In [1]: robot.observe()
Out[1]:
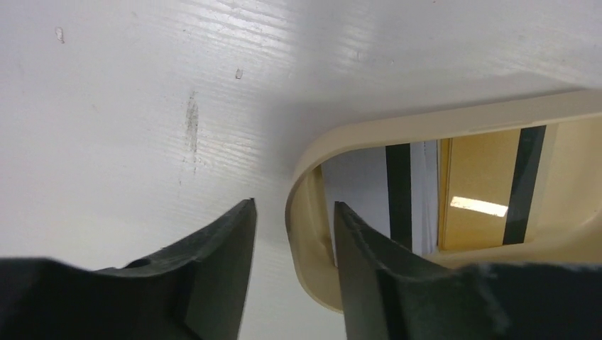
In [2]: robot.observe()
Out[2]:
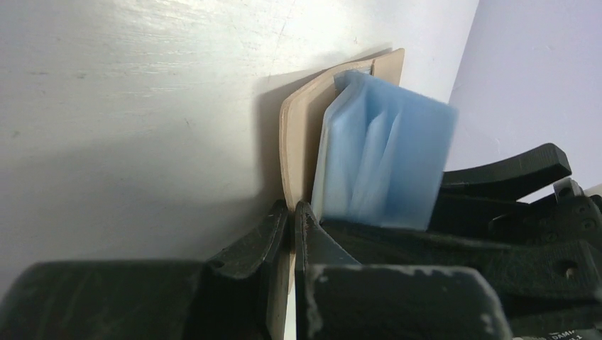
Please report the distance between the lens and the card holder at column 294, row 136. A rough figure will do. 133 mm.
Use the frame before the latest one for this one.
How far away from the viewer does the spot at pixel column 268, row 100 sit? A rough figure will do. 166 mm.
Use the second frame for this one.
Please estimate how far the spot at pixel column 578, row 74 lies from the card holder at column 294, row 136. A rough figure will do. 623 mm.
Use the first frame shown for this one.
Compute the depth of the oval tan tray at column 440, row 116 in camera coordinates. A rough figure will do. 158 mm.
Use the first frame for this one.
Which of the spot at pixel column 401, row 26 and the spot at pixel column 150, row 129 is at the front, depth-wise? The spot at pixel column 401, row 26.
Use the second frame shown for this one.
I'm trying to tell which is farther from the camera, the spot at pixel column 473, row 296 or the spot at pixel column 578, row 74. The spot at pixel column 578, row 74.
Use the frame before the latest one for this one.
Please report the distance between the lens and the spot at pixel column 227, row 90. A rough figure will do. 164 mm.
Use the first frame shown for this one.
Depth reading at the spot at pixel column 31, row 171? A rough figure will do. 188 mm.
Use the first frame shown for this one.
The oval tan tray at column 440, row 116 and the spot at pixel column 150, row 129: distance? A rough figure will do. 159 mm.
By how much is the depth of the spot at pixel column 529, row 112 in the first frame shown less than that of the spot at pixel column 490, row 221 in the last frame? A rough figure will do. 29 mm.
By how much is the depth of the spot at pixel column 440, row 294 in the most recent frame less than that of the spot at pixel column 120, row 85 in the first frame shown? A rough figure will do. 133 mm.
